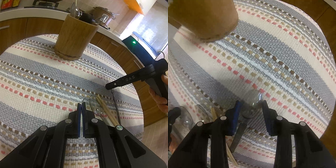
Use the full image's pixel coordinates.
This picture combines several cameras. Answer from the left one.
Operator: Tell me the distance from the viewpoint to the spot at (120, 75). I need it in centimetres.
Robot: around 34.9 cm
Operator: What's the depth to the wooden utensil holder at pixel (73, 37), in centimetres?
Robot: around 17.2 cm
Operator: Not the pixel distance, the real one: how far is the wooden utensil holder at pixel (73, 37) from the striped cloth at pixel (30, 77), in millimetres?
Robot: around 138 mm
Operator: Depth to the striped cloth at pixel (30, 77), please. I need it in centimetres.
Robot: around 14.3 cm
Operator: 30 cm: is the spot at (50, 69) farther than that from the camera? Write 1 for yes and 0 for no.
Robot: 0
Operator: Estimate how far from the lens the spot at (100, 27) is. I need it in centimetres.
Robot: around 48.7 cm
